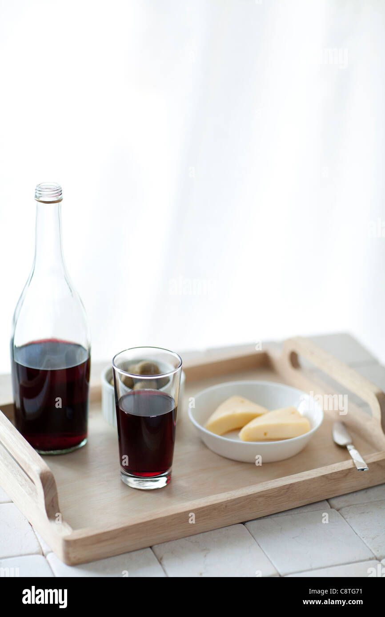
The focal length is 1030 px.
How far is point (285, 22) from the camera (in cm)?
153.6
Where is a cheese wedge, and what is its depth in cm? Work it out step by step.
Position in the image: (275, 425)
Edges: (239, 433), (307, 419)
Size in pixels = sqrt((307 - 239)^2 + (433 - 419)^2) = 69 px
Physical size ≈ 7.5 cm
Distance = focal length * physical size / size in pixels = 1030 * 7.5 / 69 = 112.0 cm
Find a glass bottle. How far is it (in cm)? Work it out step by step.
Position in the image: (49, 342)
Edges: (46, 183), (53, 452)
Size in pixels = sqrt((53 - 46)^2 + (452 - 183)^2) = 269 px
Physical size ≈ 28.8 cm
Distance = focal length * physical size / size in pixels = 1030 * 28.8 / 269 = 110.3 cm
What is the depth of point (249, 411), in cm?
114.3
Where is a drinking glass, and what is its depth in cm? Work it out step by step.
Position in the image: (146, 413)
Edges: (146, 488), (147, 346)
Size in pixels = sqrt((147 - 146)^2 + (488 - 346)^2) = 142 px
Physical size ≈ 14.3 cm
Distance = focal length * physical size / size in pixels = 1030 * 14.3 / 142 = 103.7 cm
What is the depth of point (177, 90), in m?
1.49
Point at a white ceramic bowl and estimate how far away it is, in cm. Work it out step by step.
Position in the image: (265, 399)
Edges: (190, 419), (322, 420)
Size in pixels = sqrt((322 - 190)^2 + (420 - 419)^2) = 132 px
Physical size ≈ 15.2 cm
Distance = focal length * physical size / size in pixels = 1030 * 15.2 / 132 = 118.6 cm
